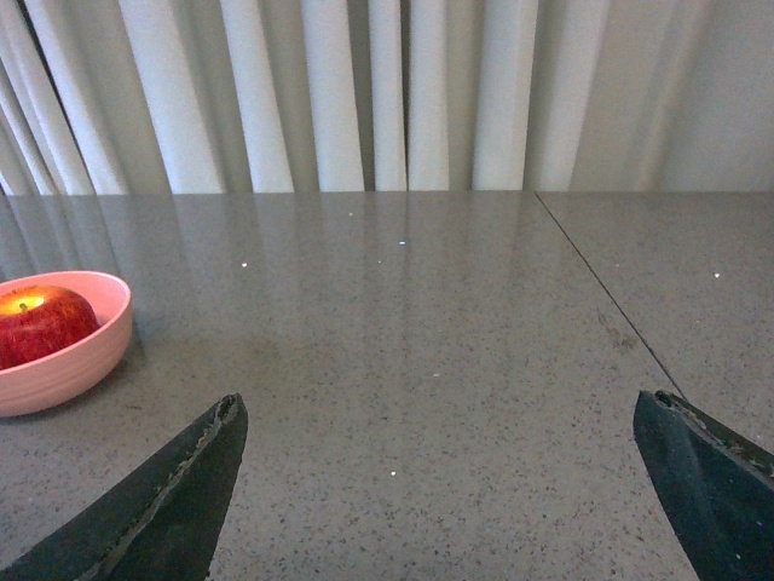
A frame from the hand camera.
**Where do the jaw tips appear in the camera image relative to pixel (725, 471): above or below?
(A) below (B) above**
(B)

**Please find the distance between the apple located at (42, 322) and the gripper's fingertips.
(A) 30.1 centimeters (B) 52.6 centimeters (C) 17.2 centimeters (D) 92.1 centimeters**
(A)

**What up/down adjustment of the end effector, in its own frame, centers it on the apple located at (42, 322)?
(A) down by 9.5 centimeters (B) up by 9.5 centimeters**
(A)

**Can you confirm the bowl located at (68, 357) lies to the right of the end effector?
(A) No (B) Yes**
(A)

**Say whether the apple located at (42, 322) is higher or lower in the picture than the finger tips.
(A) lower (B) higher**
(B)

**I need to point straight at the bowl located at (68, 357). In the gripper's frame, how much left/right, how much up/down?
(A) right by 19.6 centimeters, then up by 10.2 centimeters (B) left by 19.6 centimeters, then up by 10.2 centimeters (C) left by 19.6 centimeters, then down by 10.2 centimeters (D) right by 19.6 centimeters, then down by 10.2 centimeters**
(C)

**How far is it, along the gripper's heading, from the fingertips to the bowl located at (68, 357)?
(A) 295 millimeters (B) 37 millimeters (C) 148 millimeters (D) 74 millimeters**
(C)

